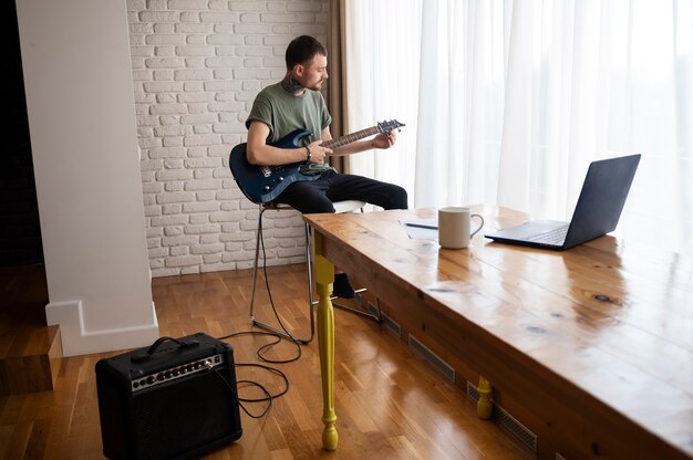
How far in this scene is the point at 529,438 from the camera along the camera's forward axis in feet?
6.79

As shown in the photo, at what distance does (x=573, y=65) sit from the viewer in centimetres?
217

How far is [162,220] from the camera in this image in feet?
14.1

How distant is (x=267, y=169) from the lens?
306 centimetres

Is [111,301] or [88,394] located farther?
[111,301]

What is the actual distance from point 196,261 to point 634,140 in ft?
10.1

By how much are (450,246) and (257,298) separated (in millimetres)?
2304

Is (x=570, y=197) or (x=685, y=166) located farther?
(x=570, y=197)

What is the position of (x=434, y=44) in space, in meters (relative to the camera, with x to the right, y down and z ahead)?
(0.41, -0.86, 3.11)

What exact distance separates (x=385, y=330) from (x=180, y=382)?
1.33 metres

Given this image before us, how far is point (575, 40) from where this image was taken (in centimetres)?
215

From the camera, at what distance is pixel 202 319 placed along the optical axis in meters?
3.43

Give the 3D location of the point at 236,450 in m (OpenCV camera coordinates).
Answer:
(-0.35, 0.70, 2.11)

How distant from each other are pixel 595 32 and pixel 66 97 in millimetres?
2108

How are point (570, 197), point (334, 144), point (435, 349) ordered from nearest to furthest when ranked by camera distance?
point (570, 197), point (435, 349), point (334, 144)

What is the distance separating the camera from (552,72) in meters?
2.29

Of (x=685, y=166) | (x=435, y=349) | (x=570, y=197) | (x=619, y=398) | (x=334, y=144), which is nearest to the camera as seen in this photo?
(x=619, y=398)

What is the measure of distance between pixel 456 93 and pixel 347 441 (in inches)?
63.5

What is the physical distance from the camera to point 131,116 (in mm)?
2910

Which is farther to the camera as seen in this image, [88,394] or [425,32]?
[425,32]

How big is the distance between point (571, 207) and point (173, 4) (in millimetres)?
2934

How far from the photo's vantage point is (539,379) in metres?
0.95

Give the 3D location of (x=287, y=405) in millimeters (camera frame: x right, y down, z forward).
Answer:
(-214, 634, 2406)
